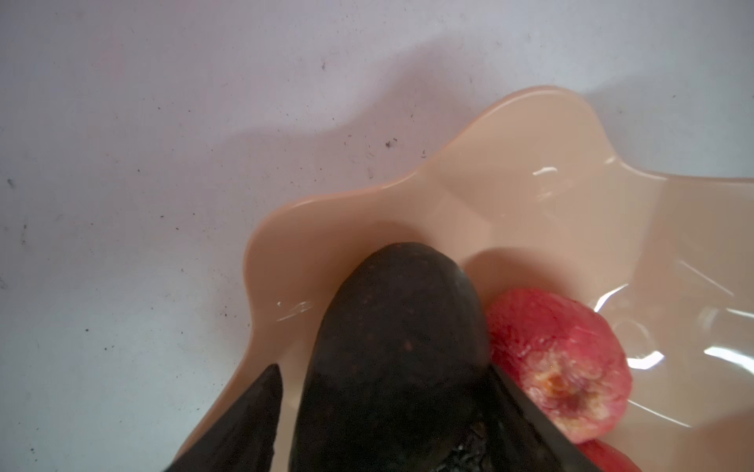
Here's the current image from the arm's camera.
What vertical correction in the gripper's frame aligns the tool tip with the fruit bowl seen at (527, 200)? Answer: 47 mm up
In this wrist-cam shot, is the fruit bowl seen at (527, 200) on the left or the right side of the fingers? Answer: right
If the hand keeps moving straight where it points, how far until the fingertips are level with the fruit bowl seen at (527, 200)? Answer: 48 mm
